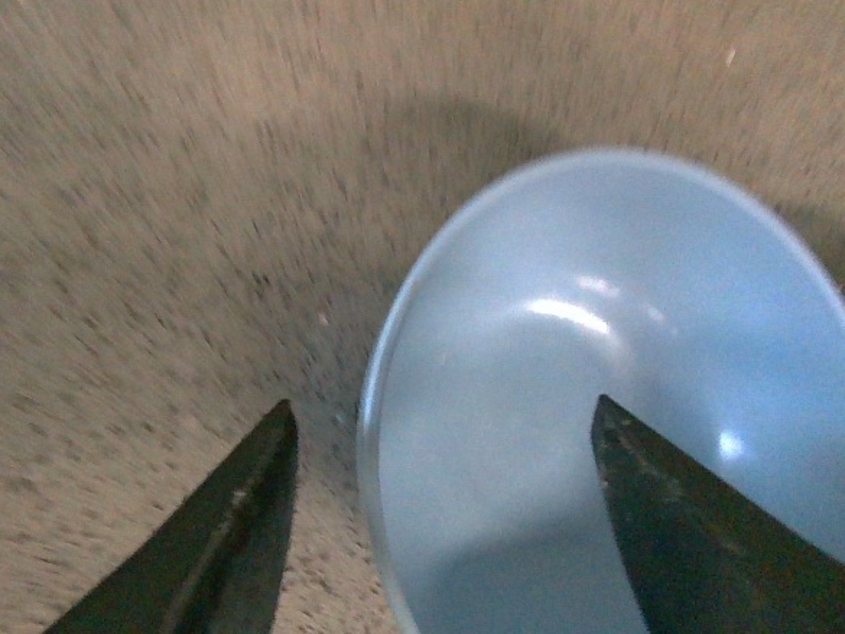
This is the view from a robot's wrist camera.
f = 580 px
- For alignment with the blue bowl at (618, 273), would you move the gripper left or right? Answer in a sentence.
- The blue bowl at (618, 273) lies to the gripper's right.
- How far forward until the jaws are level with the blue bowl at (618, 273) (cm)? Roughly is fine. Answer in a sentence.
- Looking down the gripper's axis, the fingertips are behind the blue bowl at (618, 273) by 8 cm.
